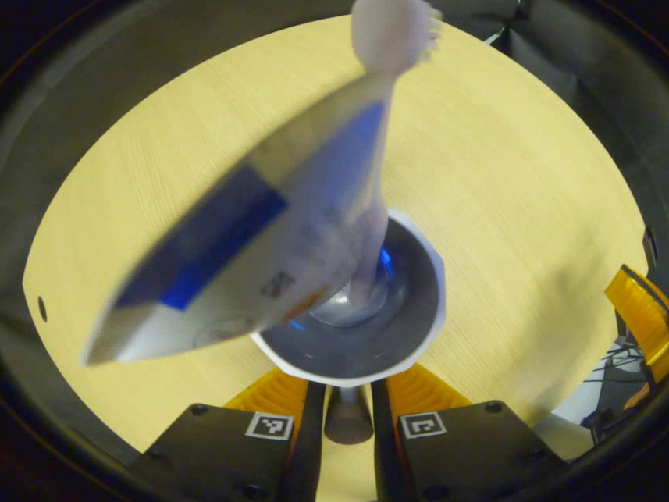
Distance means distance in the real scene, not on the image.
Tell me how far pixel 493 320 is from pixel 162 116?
436mm

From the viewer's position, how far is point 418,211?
17.7 cm

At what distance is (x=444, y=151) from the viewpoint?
181 mm

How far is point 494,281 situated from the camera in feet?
0.540

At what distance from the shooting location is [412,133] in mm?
186

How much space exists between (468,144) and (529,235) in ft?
0.349

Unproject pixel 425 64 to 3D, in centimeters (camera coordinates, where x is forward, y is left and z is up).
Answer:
(19.4, -10.2, 24.3)

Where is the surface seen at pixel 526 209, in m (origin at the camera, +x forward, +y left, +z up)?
(0.169, -0.168, 0.040)

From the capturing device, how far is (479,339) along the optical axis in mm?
163

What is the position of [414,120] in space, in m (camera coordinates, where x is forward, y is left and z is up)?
(0.187, -0.071, 0.132)

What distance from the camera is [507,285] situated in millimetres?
163

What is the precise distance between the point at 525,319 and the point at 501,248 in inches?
3.08

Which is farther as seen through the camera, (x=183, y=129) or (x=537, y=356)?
(x=183, y=129)

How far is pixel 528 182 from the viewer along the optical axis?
0.172 meters

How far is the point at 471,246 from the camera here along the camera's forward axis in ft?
0.554

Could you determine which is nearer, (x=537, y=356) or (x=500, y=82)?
(x=537, y=356)

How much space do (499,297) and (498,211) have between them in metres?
0.079

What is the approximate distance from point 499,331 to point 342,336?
0.133 metres

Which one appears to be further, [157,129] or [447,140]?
[157,129]

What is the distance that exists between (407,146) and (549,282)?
19.0cm

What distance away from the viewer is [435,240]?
173 millimetres
